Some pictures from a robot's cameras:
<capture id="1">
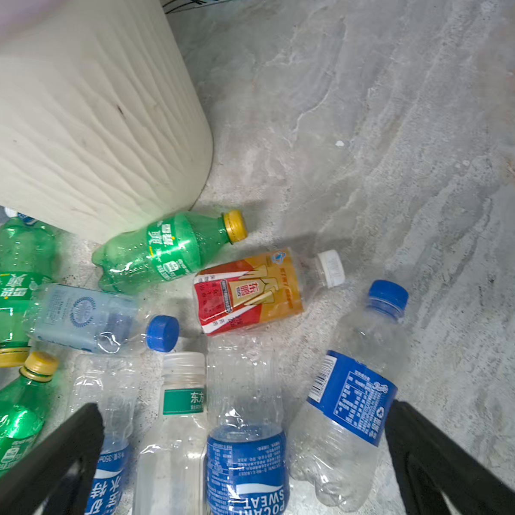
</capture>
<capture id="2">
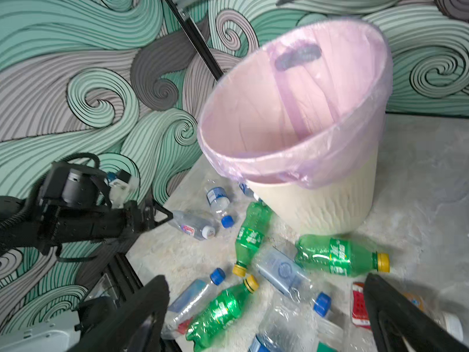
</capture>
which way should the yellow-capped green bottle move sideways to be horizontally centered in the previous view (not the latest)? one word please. right
